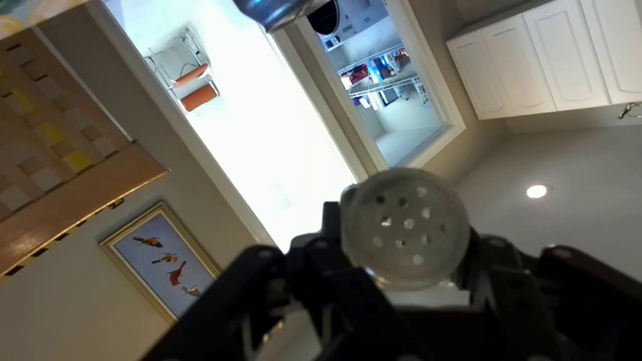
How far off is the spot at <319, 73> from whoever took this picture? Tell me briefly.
The spot at <319, 73> is at a depth of 2.52 metres.

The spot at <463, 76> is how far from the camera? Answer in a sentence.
Measured from the camera, the spot at <463, 76> is 3.07 metres away.

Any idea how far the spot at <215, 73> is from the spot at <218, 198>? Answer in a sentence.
The spot at <218, 198> lies at a distance from the spot at <215, 73> of about 1.65 metres.

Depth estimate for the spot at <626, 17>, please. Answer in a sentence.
The range from the camera to the spot at <626, 17> is 1.99 metres.

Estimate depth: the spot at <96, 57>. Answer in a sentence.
As far as I can tell, the spot at <96, 57> is 1.89 metres from the camera.

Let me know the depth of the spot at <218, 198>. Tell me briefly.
The spot at <218, 198> sits 2.18 metres from the camera.

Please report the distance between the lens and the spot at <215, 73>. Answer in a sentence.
The spot at <215, 73> lies at roughly 3.37 metres from the camera.

